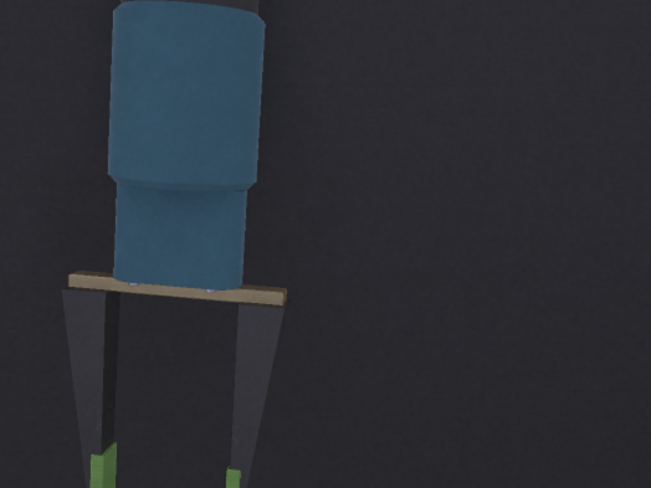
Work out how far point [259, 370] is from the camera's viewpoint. ~36.6 cm.
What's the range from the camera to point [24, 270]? ~43.9 cm.
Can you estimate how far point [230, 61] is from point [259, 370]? ~13.1 cm.
